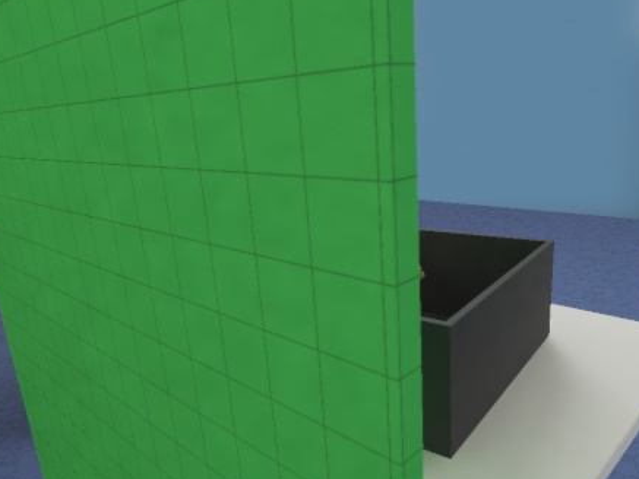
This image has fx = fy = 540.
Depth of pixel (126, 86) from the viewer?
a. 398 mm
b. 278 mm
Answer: a
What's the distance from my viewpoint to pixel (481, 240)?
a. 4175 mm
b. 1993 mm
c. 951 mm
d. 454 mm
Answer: c
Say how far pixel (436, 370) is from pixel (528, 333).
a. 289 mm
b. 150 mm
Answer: a
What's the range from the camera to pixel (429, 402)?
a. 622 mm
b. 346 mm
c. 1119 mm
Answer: a
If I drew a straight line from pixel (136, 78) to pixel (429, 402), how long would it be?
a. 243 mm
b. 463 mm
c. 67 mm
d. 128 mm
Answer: b
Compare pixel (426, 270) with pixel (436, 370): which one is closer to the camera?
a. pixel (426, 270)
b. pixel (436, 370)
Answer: b
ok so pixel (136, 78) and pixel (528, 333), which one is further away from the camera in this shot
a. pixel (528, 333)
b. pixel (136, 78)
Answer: a
